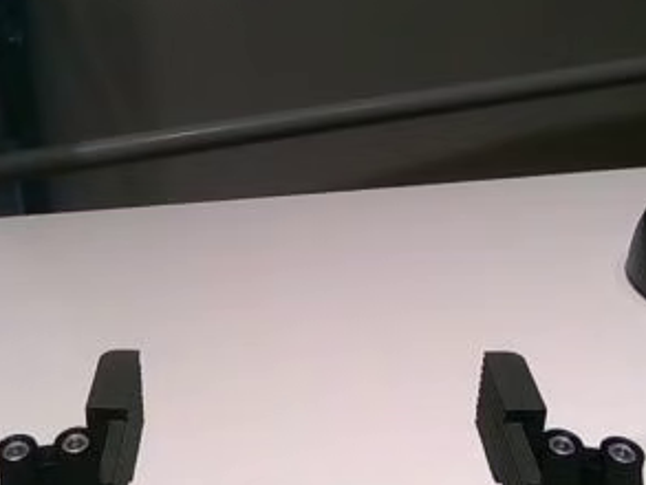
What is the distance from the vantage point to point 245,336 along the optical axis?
1.256 feet

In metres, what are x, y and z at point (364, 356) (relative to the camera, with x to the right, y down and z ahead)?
(0.017, 0.046, 0.368)

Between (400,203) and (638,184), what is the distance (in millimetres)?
139

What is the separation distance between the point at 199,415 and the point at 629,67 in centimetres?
63.6

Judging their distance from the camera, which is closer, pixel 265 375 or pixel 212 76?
pixel 265 375

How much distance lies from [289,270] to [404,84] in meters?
0.555

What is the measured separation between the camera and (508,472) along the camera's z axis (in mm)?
154

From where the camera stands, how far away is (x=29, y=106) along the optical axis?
85.7cm

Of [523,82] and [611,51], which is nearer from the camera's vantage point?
[523,82]

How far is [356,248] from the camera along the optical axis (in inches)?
17.80

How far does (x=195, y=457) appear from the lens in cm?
31.5

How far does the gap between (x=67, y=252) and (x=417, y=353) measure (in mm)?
199

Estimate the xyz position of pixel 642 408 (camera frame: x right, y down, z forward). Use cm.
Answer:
(11.7, 6.0, 33.5)

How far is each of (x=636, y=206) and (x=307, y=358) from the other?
0.223 metres

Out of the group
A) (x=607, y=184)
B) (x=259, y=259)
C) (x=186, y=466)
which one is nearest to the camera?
(x=186, y=466)

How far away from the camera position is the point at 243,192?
3.152ft

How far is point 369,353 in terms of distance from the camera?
369 millimetres

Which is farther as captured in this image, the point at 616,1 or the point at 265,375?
the point at 616,1

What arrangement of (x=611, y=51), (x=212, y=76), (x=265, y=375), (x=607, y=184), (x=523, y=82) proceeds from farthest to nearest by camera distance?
(x=611, y=51) > (x=212, y=76) > (x=523, y=82) > (x=607, y=184) > (x=265, y=375)

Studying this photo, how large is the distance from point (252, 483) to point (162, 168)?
0.662 meters

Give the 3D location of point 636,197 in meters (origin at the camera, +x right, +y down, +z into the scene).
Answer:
(0.175, -0.026, 0.496)

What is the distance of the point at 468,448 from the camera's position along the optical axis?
1.042 feet

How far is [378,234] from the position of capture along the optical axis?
0.464 metres
